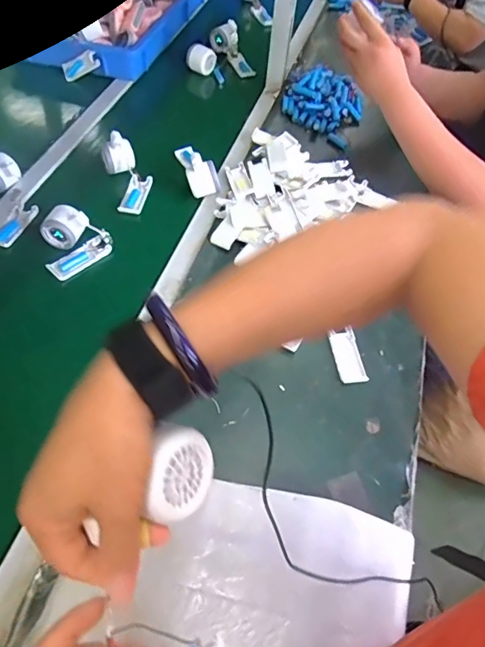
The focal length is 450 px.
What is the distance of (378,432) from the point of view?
2.081 feet

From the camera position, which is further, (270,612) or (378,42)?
(378,42)

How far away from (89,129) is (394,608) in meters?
1.041

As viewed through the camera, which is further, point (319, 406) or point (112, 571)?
point (319, 406)

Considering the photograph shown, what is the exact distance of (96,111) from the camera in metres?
1.030

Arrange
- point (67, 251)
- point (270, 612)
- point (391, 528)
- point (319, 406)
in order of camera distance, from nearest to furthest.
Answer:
point (270, 612), point (391, 528), point (319, 406), point (67, 251)

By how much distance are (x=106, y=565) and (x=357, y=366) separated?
50.7cm

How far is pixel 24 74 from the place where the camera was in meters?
1.155

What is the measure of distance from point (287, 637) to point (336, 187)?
0.713m

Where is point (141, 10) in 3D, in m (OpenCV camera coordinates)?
(-0.248, -0.769, 1.115)

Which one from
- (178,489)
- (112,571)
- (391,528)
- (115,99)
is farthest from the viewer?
(115,99)

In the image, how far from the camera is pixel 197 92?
3.793ft

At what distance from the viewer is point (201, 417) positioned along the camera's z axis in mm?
624

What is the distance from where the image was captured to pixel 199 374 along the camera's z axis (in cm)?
24.0

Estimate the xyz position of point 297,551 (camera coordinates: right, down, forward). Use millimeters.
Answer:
(64, 266, 530)

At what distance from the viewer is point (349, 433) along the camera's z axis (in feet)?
2.076

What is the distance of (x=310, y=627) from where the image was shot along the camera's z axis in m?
0.503

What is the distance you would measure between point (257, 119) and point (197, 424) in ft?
2.448

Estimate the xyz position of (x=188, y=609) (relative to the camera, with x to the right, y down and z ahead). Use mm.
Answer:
(-58, 310, 491)

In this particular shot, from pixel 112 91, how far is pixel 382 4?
871 mm

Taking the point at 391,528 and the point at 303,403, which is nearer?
the point at 391,528

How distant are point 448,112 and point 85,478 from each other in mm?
1151

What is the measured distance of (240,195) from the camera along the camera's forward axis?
0.866m
